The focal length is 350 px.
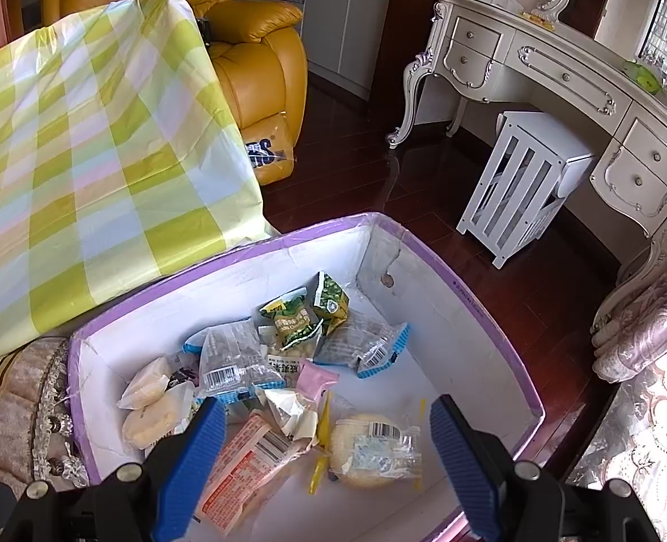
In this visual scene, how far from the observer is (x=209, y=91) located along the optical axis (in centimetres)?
29.0

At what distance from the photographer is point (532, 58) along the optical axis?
2.824 ft

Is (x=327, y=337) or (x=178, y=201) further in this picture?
(x=327, y=337)

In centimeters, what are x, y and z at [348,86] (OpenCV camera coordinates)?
(9.5, -113.7, 192.8)

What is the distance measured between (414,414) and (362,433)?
0.078 metres

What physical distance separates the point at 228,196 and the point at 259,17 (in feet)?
3.369

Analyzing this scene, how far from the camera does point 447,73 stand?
3.781 ft

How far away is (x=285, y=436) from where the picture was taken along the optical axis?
0.829 ft

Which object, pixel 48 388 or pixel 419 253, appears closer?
pixel 48 388

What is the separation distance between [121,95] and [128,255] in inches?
10.86

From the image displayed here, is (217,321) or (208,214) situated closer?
(208,214)

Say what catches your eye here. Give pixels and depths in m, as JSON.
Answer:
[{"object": "yellow-green checked cloth", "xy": [46, 167], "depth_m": 0.306}, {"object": "wrapped snacks", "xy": [273, 396], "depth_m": 0.245}, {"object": "dark wooden floor", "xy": [416, 191], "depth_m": 1.370}, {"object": "red-printed packet", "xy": [245, 468], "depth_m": 0.228}, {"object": "white carved dressing table", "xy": [585, 88], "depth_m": 0.765}]

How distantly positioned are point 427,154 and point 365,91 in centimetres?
60.0

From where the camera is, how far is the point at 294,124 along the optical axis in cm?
114.0

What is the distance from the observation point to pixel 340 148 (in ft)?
4.948

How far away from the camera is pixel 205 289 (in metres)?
0.286

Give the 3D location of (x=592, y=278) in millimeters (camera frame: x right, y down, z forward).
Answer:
(1138, -7, 1233)

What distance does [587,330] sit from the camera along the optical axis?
1.039 metres
